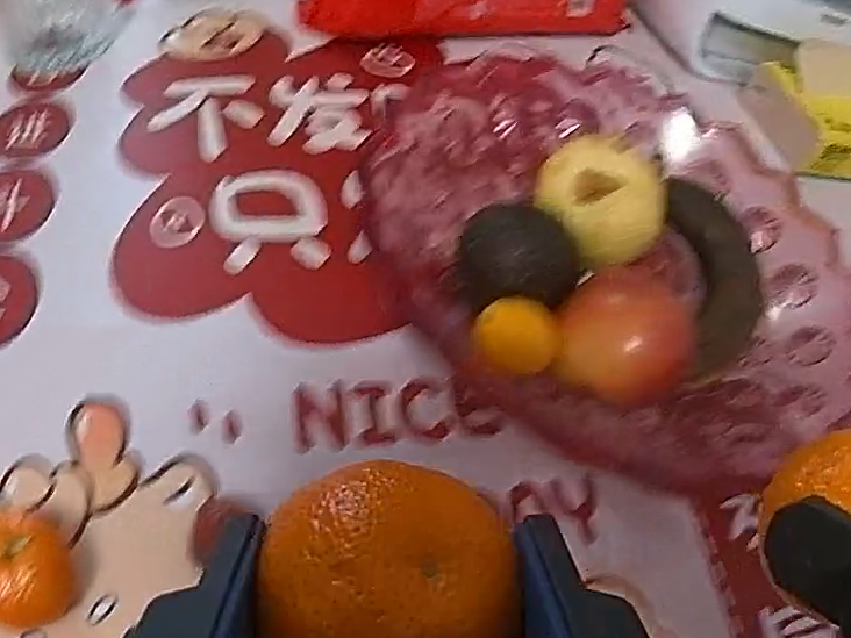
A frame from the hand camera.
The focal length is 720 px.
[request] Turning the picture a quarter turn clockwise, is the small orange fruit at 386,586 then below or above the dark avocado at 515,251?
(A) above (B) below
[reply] A
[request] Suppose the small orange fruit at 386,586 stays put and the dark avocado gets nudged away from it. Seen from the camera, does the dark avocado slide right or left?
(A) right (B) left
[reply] A
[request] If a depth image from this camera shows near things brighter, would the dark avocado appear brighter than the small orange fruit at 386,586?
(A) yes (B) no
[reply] B
